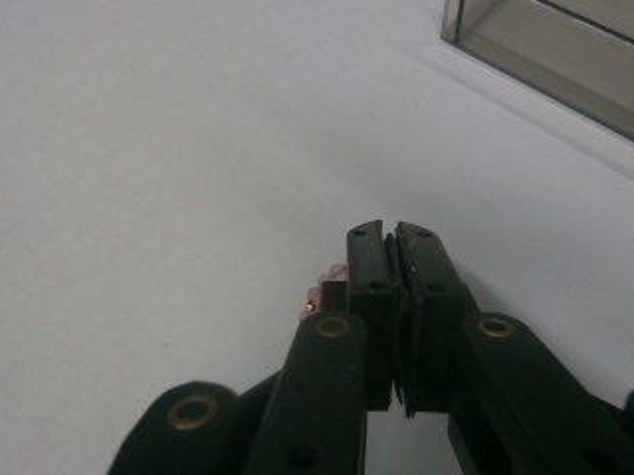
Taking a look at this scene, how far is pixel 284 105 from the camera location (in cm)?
15.6

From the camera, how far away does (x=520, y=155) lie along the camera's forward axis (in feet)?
0.44

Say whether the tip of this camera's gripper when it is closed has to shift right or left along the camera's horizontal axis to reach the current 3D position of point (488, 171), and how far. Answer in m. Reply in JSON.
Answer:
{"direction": "right", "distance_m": 0.038}

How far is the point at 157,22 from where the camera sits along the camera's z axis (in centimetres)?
18.4

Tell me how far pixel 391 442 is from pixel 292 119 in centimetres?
10.7

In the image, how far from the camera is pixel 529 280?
117mm

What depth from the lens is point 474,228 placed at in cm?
12.6

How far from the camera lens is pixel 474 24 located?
0.516 feet

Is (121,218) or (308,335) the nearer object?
(308,335)

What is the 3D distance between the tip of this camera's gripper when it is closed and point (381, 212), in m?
0.03

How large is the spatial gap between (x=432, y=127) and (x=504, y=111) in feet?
0.08

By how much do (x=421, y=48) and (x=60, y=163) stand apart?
0.449 feet

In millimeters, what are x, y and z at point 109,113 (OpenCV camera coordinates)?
(-77, -46, 165)

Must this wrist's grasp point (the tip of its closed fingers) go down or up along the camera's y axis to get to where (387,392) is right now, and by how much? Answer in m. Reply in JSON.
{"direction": "down", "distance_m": 0.023}

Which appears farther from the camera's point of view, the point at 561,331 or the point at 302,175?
the point at 302,175

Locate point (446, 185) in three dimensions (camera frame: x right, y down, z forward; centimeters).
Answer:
(4.1, -1.7, 13.3)

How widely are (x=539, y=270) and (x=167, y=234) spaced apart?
0.369 ft

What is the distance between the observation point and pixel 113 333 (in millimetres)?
127

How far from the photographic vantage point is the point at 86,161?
6.15 inches

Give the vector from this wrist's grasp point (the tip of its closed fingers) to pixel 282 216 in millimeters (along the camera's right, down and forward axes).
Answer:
(-27, -13, 25)

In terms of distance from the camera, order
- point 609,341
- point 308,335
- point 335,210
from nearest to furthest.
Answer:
point 308,335 < point 609,341 < point 335,210

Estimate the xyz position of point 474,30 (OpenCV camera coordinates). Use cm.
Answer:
(5.9, -7.7, 15.7)

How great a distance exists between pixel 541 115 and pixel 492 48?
0.03 meters

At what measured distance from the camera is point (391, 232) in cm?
11.3

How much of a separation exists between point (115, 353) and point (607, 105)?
0.17 meters

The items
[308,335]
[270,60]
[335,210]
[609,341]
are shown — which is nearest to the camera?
[308,335]

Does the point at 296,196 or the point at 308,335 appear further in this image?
the point at 296,196
